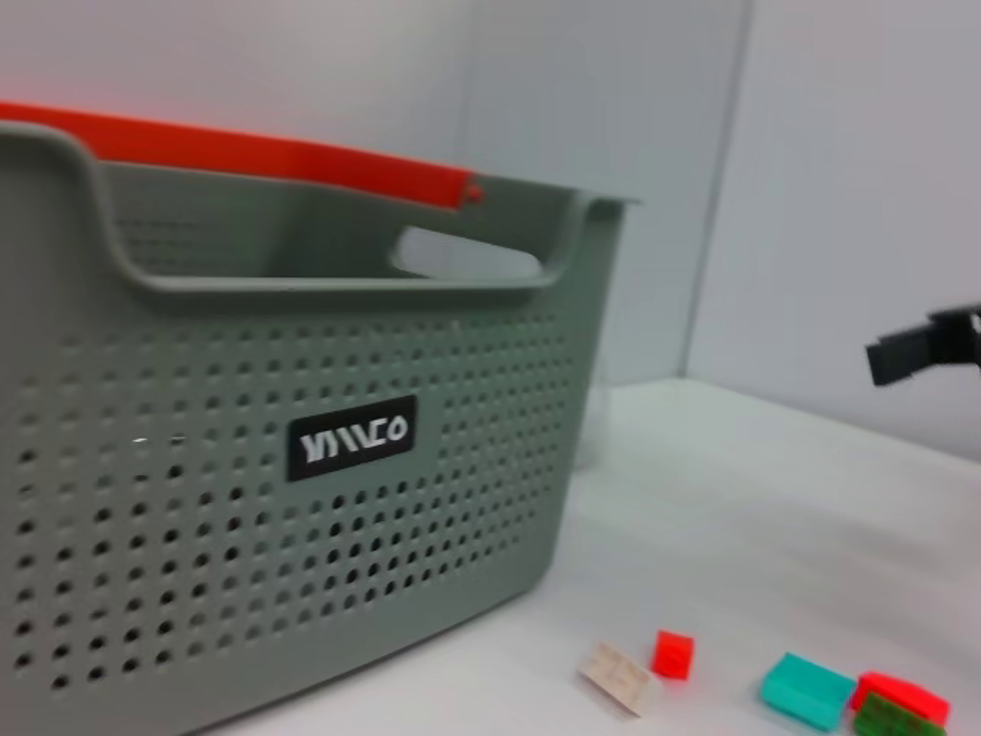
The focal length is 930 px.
1. I'm about to grab the red block near (x=672, y=650). How wide is it?
1.5cm
2. Looking at this photo, what's the depth of the red block near (x=672, y=650)?
A) 40.1cm
B) 12.4cm
C) 6.9cm
D) 22.3cm
A
